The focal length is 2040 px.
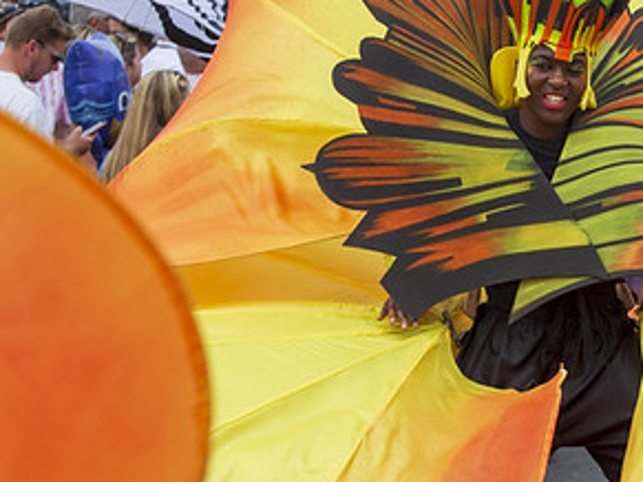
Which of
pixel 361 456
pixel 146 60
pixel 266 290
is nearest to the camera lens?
pixel 361 456

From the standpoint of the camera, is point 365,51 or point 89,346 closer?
point 89,346

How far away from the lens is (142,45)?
12.1 m

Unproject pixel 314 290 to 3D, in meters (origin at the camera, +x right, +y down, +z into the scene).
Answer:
(-0.02, 0.15, 6.17)

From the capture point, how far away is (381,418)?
531cm

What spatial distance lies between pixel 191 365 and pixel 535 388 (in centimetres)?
230

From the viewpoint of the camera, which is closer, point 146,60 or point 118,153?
point 118,153

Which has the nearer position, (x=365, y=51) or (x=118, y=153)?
(x=365, y=51)

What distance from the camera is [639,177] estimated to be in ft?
18.6

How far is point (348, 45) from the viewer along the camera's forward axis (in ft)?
20.3

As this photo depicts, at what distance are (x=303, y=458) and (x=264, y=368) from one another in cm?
41

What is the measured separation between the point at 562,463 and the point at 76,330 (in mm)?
6040

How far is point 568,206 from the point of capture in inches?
223

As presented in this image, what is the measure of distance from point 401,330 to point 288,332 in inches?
12.5

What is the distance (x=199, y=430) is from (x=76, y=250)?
0.34 m

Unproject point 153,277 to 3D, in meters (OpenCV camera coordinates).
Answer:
(-0.25, 0.05, 3.16)

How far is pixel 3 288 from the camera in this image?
10.4 ft

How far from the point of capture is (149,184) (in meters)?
6.23

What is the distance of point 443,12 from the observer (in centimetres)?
611

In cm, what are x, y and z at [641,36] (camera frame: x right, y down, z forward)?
(96, -62, 608)

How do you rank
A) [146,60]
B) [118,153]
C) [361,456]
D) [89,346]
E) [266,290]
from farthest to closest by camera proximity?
[146,60], [118,153], [266,290], [361,456], [89,346]

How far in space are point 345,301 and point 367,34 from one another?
2.70 ft

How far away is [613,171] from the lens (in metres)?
5.70
